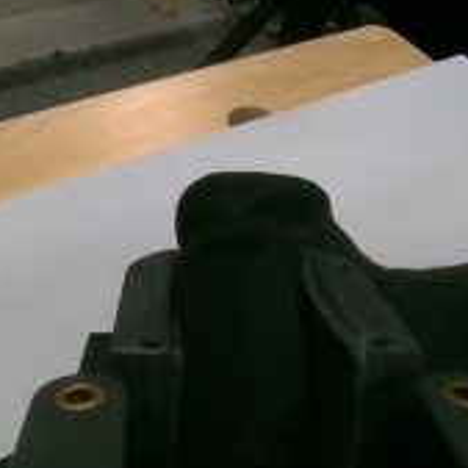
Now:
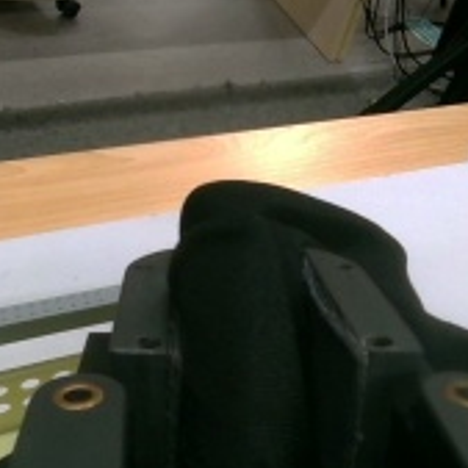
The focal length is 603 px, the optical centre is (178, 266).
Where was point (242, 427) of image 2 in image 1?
on the gripper
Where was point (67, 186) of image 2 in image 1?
out of view
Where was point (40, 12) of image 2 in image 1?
out of view
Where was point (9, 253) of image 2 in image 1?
out of view
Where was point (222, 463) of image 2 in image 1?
on the gripper
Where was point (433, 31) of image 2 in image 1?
out of view
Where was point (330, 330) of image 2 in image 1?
on the gripper
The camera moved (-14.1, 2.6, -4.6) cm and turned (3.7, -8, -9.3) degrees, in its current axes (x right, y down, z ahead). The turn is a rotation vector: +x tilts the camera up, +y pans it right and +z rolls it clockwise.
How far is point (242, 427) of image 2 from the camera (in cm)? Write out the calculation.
Match in image 1: it moves with the camera, so can't triangulate
Depth ≈ 8.4 cm
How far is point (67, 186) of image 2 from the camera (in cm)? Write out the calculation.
Match in image 1: out of view, so can't triangulate
Depth ≈ 45.0 cm
